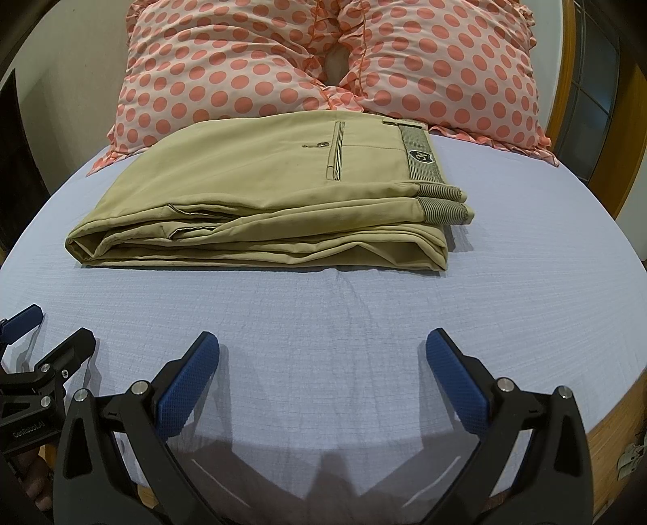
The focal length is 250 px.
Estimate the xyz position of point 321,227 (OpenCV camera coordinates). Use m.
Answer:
(-0.001, -0.019, 0.136)

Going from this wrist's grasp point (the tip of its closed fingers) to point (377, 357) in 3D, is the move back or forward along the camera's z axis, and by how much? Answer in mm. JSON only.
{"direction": "back", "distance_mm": 22}

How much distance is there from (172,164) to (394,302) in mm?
237

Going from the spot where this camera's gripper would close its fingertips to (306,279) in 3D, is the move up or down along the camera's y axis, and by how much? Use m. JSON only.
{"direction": "up", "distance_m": 0.027}

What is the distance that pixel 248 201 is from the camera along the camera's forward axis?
13.4cm

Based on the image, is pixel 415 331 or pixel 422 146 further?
pixel 422 146

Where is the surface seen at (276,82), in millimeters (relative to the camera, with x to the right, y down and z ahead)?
(-73, -283, 311)

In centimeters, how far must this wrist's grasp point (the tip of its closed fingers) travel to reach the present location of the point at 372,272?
4.2

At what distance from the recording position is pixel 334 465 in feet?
0.247

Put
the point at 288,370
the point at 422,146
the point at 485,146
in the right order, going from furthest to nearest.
the point at 485,146
the point at 422,146
the point at 288,370

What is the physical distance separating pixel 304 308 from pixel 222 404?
0.207 ft

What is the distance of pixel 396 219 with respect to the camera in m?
0.134

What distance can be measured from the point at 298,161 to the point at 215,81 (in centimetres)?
27.2

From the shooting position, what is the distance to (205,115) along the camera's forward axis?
1.021 ft

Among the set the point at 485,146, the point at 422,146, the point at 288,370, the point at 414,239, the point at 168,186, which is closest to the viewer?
the point at 288,370

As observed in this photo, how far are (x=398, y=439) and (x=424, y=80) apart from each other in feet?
1.357

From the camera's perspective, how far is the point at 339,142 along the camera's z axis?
217 millimetres

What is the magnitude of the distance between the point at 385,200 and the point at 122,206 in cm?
21.6

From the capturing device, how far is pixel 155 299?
126mm

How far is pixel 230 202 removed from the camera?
0.133m

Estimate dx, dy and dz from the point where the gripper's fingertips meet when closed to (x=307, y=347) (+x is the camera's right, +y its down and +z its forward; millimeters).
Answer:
(-8, 3, -19)

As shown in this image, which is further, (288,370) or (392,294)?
(392,294)

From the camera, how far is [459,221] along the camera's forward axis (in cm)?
13.8

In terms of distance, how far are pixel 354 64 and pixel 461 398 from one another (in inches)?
19.05

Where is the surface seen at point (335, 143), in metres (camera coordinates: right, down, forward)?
(0.012, -0.111, 0.215)

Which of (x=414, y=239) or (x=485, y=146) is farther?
(x=485, y=146)

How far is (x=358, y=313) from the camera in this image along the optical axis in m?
0.122
